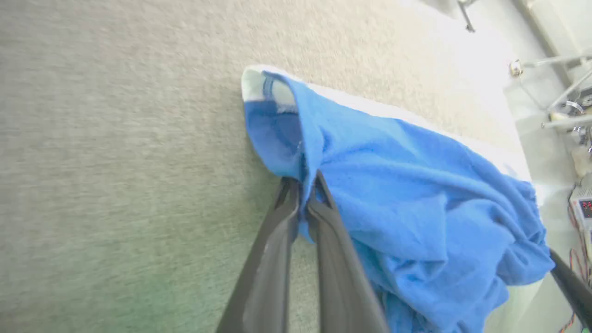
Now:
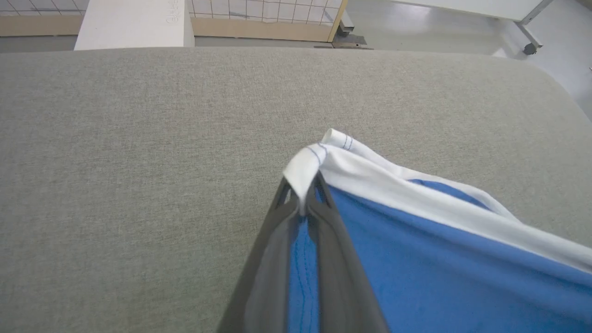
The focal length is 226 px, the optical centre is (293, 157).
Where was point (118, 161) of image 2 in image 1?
out of view
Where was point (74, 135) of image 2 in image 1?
out of view
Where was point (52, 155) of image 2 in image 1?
out of view
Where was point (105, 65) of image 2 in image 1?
out of view
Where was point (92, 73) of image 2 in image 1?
out of view
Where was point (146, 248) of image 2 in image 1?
out of view
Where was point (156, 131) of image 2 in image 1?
out of view
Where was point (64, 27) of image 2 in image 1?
out of view
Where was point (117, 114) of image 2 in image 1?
out of view
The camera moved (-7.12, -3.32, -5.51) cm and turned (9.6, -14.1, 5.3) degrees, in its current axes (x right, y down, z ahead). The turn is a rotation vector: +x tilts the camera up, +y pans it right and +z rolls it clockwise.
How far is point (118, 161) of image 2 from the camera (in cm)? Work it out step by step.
Same point in image 1: out of view, so can't triangulate
Depth ≈ 16.5 cm
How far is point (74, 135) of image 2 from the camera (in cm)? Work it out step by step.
Same point in image 1: out of view, so can't triangulate
Depth ≈ 16.7 cm
